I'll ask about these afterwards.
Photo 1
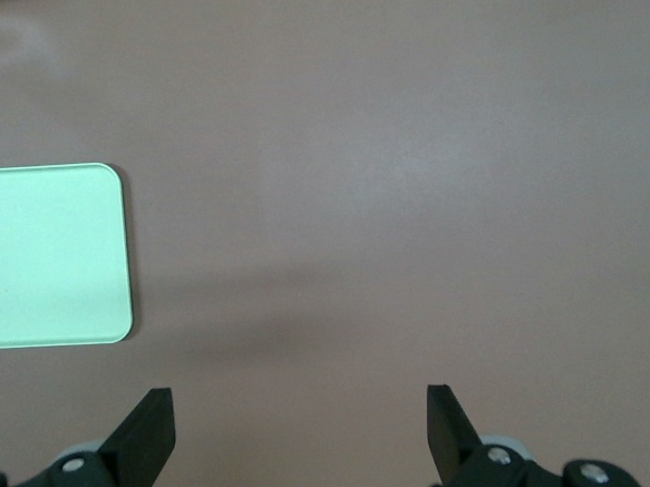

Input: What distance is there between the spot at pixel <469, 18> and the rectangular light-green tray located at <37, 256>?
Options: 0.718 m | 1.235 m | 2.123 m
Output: 0.718 m
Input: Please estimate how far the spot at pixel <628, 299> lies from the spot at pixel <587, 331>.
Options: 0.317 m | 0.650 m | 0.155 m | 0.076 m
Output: 0.076 m
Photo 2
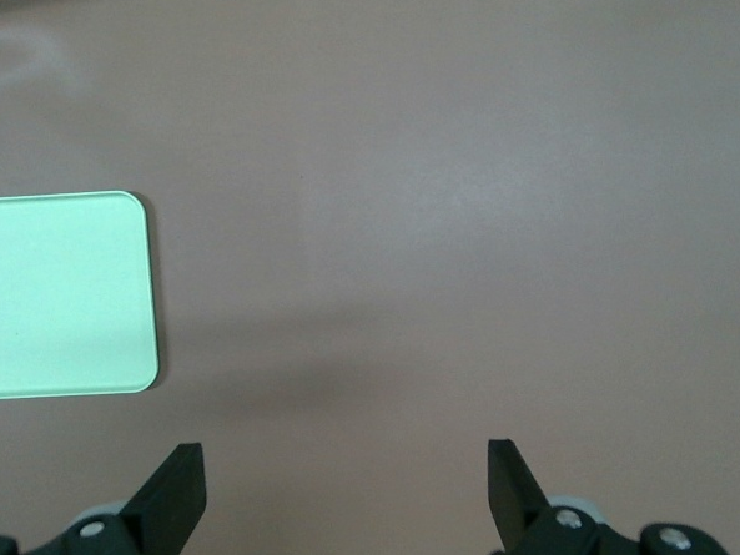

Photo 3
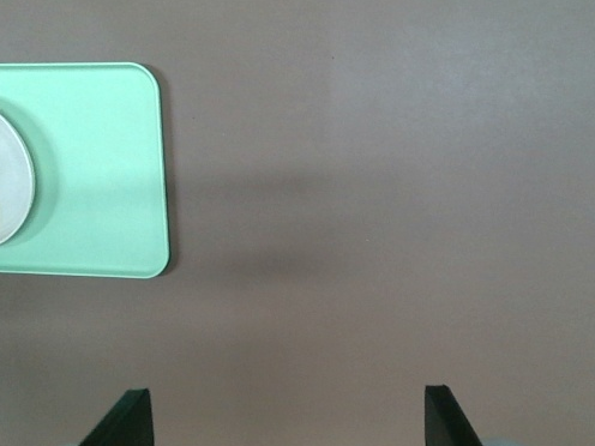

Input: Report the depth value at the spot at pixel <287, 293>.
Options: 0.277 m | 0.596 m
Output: 0.596 m
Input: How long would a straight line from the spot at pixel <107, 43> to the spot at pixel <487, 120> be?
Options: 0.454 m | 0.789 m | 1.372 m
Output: 0.454 m
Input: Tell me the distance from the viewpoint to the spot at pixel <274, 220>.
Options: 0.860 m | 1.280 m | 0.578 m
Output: 0.578 m
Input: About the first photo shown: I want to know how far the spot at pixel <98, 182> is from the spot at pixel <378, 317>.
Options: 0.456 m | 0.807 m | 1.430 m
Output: 0.456 m
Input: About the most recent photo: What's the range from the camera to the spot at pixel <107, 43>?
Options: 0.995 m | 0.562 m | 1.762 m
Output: 0.562 m
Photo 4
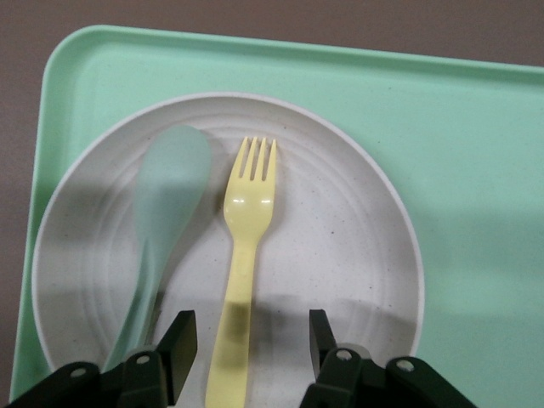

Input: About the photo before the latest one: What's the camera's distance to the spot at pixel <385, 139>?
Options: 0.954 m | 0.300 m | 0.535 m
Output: 0.535 m
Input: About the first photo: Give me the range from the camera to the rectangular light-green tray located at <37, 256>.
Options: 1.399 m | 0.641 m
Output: 0.641 m
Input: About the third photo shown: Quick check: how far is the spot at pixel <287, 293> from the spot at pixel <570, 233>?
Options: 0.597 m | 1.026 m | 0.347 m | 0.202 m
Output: 0.347 m
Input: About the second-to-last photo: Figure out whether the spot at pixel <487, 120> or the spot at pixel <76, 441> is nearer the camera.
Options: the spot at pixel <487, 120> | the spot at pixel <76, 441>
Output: the spot at pixel <487, 120>
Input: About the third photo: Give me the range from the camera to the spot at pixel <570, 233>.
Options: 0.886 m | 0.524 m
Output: 0.524 m
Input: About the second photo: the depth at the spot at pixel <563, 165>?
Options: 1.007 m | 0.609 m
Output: 0.609 m
